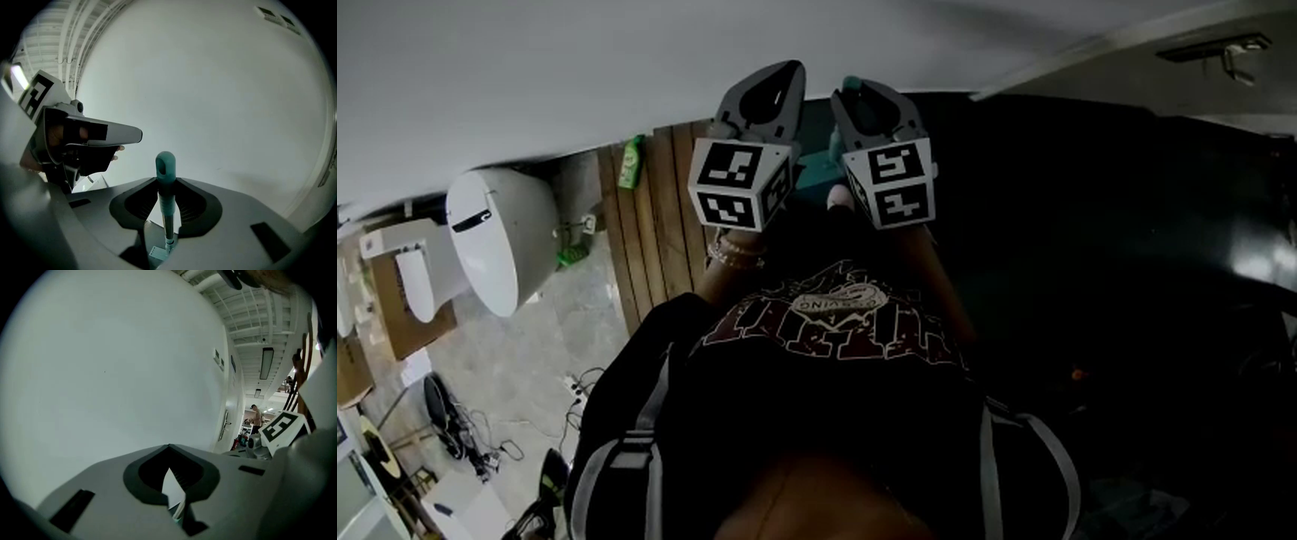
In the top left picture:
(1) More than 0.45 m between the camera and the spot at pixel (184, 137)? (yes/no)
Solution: no
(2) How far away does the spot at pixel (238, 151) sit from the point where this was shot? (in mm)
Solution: It's 170 mm away.
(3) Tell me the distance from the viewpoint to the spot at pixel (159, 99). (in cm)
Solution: Its depth is about 24.5 cm.
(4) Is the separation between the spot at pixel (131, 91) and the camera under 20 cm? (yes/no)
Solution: no
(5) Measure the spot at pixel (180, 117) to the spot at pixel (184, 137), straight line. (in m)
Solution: Roughly 0.061 m.
